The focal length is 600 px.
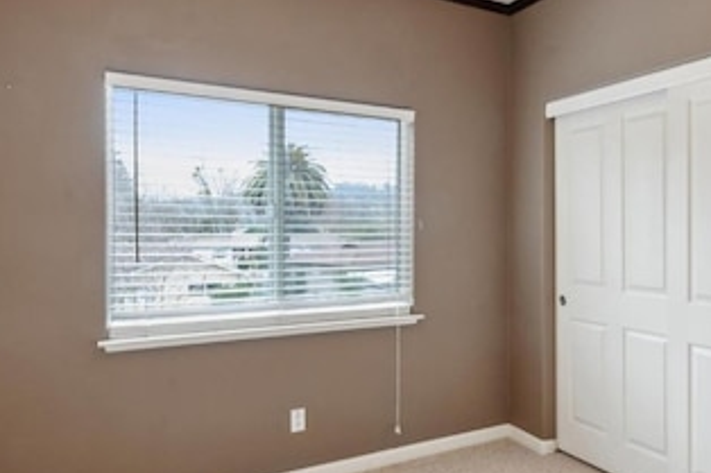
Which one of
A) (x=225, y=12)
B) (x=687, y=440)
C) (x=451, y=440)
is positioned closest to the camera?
(x=687, y=440)

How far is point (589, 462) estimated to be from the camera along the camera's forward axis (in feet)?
10.7

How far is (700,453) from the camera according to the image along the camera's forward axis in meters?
2.54

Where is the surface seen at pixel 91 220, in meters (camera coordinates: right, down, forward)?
(-1.12, -0.07, 2.89)

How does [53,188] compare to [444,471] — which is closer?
[53,188]

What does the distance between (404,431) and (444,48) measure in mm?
2293

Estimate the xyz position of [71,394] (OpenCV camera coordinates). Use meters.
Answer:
(-1.20, 0.69, 2.89)

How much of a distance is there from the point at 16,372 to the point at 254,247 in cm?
111

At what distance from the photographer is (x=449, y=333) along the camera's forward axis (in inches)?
144

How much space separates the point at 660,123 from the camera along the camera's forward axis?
2.77m

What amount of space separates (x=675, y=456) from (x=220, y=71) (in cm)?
288

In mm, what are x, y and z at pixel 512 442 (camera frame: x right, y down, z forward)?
(1022, 1306, 3732)

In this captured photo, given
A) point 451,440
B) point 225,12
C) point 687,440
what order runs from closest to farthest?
point 687,440
point 225,12
point 451,440

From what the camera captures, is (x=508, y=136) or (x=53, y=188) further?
(x=508, y=136)

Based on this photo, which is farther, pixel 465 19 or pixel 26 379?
pixel 465 19

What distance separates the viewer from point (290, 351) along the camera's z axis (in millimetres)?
3277

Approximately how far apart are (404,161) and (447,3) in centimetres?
102

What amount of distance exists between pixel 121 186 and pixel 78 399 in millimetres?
956

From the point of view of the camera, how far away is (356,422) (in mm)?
3420

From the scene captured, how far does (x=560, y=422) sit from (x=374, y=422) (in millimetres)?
1113

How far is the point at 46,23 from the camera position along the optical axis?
9.27 ft

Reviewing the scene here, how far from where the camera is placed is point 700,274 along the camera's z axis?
99.8 inches

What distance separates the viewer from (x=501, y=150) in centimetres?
379
